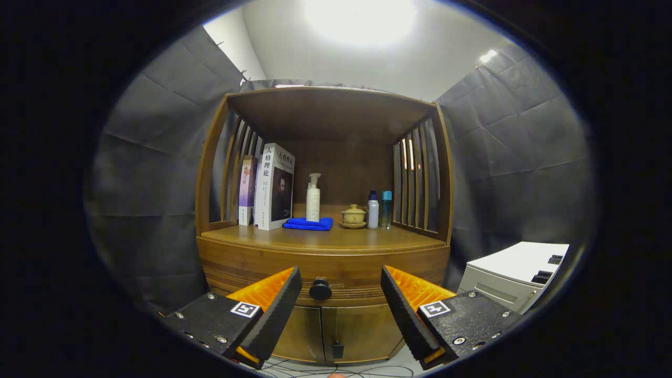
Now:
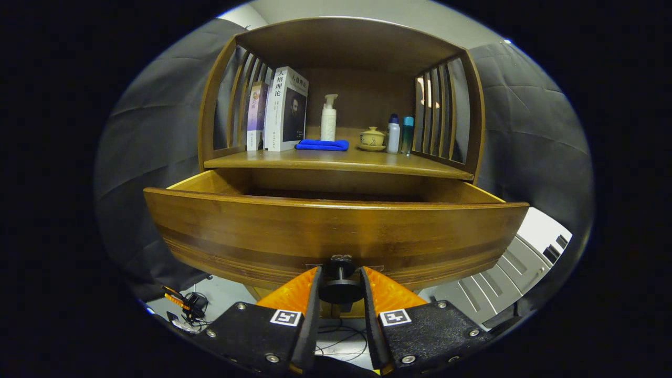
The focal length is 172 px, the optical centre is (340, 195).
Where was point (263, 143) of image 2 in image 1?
[254, 219]
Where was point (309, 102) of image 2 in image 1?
[295, 178]
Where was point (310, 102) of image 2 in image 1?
[296, 179]
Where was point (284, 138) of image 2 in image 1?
[273, 218]
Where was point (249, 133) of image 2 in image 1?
[241, 209]
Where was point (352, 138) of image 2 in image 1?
[335, 215]
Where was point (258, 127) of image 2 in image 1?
[248, 203]
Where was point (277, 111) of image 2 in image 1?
[265, 192]
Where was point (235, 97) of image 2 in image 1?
[228, 167]
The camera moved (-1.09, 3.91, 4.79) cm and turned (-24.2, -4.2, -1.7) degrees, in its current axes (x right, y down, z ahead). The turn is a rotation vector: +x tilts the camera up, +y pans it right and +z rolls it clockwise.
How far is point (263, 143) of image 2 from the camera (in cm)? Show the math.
Same point in image 1: (254, 219)
Lens distortion: too large to triangulate
Depth by eye ≈ 41.3 cm
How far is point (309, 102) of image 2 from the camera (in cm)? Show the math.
Same point in image 1: (295, 178)
Lens distortion: too large to triangulate
Depth by eye ≈ 51.1 cm
